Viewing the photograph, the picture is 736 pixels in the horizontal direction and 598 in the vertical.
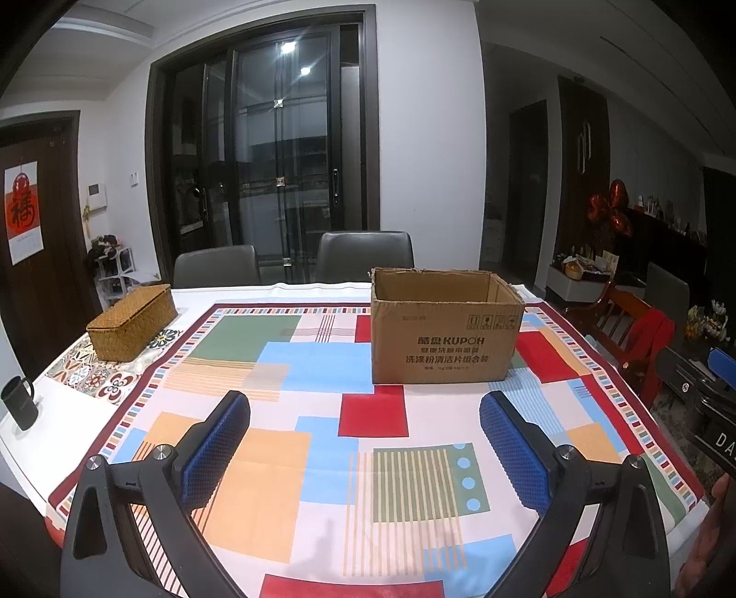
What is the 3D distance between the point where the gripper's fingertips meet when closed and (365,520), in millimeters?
220

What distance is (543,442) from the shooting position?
6.9cm

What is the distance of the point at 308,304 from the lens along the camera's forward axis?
2.428ft

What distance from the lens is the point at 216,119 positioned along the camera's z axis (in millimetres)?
1315

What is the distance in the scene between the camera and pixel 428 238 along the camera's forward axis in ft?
4.95

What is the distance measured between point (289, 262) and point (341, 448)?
154.9cm

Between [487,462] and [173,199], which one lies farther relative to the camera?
[173,199]

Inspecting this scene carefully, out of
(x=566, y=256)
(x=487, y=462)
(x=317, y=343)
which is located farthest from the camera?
(x=566, y=256)

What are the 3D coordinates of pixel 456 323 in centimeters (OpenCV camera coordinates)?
(13.0, 1.5, 38.7)

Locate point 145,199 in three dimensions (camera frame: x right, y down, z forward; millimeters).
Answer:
(-1514, -780, 1405)

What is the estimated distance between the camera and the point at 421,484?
28.4 centimetres

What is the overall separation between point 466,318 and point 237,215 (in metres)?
1.65

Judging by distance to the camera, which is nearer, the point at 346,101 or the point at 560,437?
the point at 560,437

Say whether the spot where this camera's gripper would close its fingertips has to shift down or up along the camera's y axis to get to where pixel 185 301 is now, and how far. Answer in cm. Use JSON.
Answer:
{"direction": "up", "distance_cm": 6.9}

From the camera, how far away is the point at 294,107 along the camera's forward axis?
1.29 metres

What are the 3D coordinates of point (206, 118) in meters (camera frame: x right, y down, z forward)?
(-1.028, -1.263, 1.308)

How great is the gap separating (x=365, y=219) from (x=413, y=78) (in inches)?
34.20

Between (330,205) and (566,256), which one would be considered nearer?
(330,205)

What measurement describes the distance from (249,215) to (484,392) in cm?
166.7

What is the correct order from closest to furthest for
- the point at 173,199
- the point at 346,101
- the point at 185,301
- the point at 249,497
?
the point at 249,497, the point at 185,301, the point at 346,101, the point at 173,199

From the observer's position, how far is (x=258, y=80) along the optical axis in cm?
119.4

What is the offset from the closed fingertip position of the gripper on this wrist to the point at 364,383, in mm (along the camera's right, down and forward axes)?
(0, 81, 321)

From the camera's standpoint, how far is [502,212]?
3.29 metres

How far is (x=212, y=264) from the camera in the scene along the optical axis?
36.58 inches

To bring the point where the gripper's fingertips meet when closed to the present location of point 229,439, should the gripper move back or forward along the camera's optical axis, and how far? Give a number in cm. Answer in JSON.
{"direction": "back", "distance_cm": 4.5}

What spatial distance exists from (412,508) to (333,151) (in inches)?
63.40

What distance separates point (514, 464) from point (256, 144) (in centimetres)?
182.7
